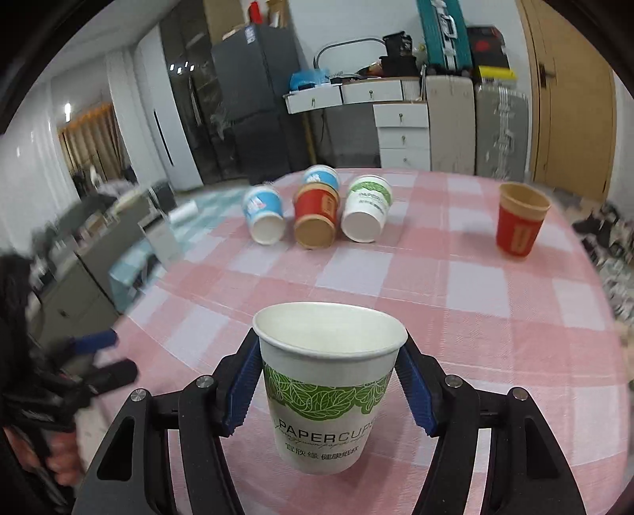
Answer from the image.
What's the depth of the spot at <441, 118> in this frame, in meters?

1.172

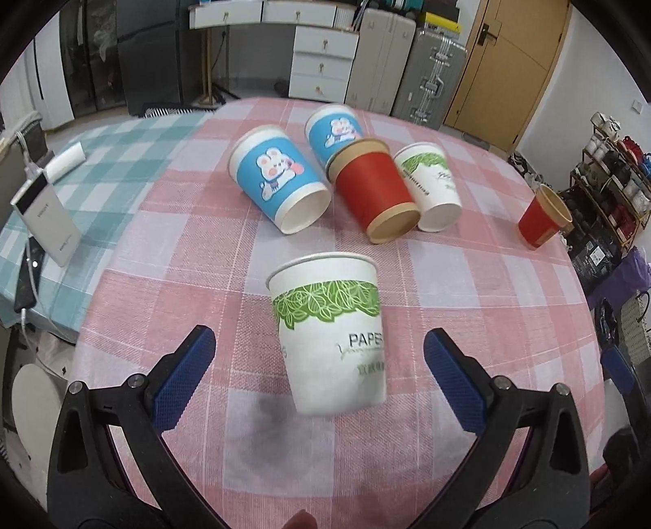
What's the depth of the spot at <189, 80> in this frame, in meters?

1.227

